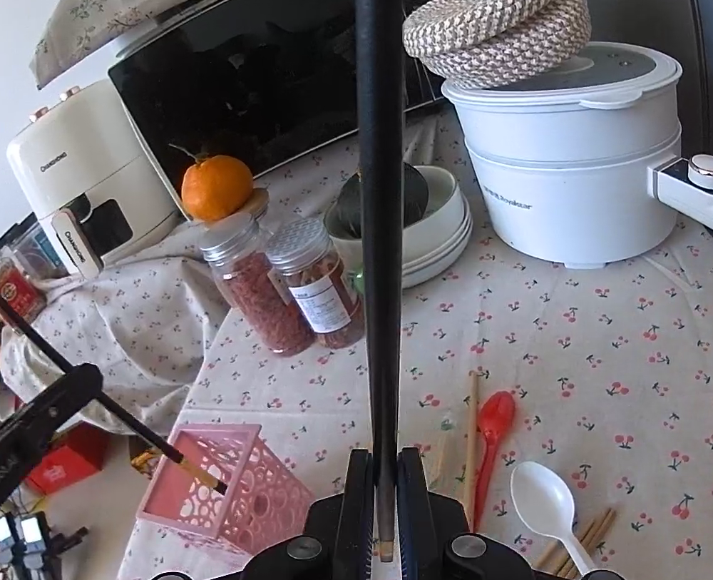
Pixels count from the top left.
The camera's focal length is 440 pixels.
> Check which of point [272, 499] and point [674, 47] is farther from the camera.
point [674, 47]
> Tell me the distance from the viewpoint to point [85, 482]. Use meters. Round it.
0.90
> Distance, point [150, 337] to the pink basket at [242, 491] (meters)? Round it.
0.50
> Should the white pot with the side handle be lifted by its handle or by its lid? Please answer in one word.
Handle
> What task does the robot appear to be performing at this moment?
The gripper appears to be holding a long, dark, stick-like utensil above the table.
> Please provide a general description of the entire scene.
The photo shows a cloth-covered table with a small printed pattern, holding kitchen items such as jars, bowls, spoons and a white electric pot. Behind them are a dark screen-like panel and a white appliance, and an orange fruit-like object rests near the jars. Black gripper fingers are visible at the bottom of the view, and part of another dark mechanical arm appears on the left.
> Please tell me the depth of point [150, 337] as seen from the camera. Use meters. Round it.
0.65
